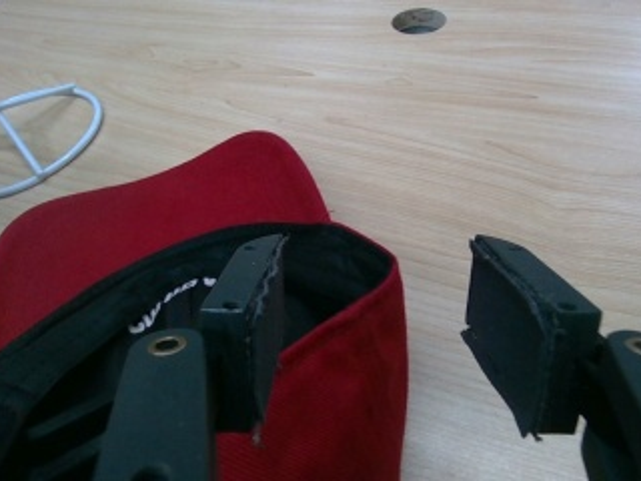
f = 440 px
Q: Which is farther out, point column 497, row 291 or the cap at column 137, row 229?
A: the cap at column 137, row 229
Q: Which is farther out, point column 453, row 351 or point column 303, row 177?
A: point column 303, row 177
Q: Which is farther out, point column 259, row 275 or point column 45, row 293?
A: point column 45, row 293
